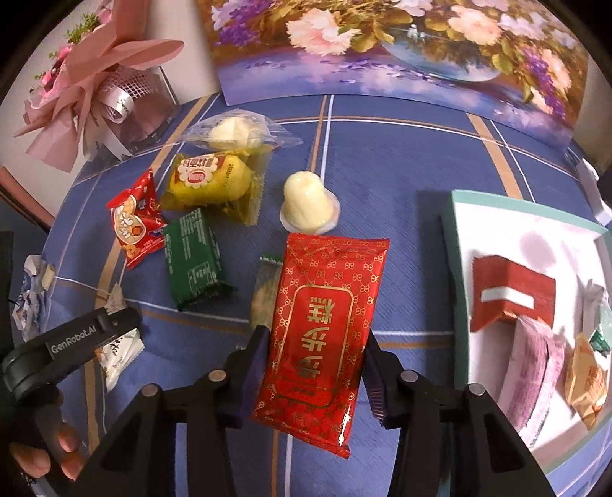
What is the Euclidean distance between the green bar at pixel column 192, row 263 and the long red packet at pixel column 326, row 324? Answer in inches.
4.2 inches
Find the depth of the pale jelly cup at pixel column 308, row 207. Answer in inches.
6.1 inches
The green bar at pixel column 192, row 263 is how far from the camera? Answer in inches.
6.0 inches
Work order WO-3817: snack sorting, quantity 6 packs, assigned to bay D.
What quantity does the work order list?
The work order lists 6 packs.
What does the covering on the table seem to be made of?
It looks like fabric.
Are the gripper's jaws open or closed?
The gripper's jaws are open.
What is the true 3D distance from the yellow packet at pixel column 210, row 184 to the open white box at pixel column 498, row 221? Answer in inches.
9.6 inches
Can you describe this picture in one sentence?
A black gripper reaches over a table with a blue striped cloth, where wrapped snacks lie scattered beside a tray holding more of them, with a flower painting behind.
